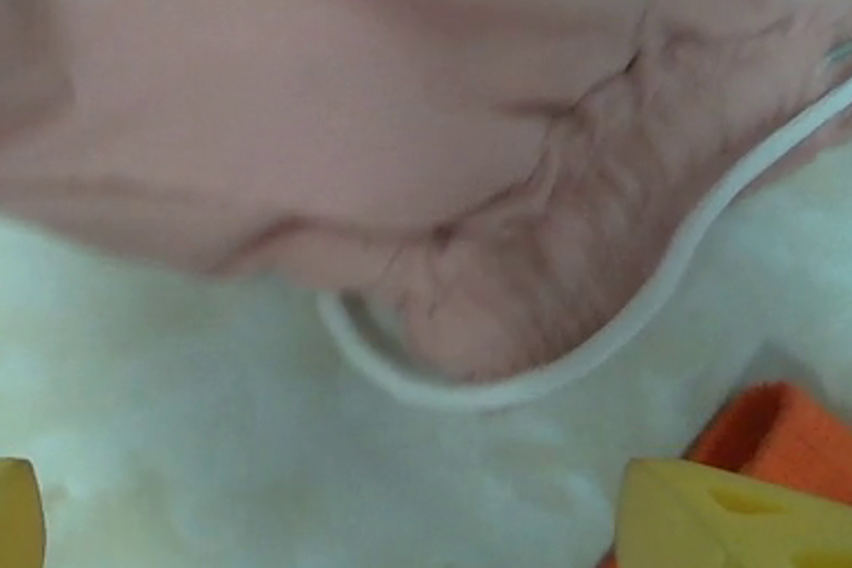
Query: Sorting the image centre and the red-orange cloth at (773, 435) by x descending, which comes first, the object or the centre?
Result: the object
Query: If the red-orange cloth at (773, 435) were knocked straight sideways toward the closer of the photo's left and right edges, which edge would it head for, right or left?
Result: right
